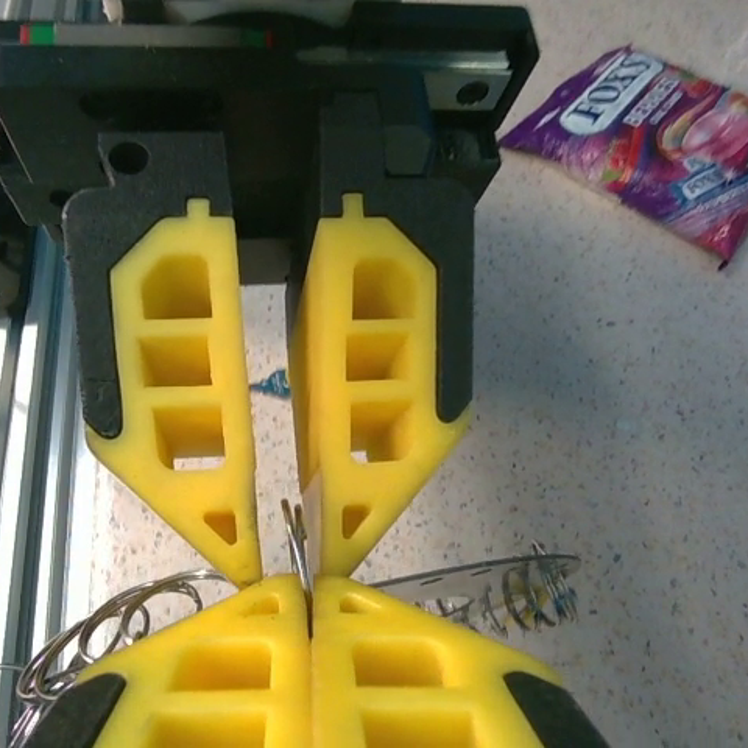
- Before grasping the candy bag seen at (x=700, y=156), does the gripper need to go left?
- No
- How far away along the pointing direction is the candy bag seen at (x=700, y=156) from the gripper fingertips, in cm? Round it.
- About 33 cm, forward only.
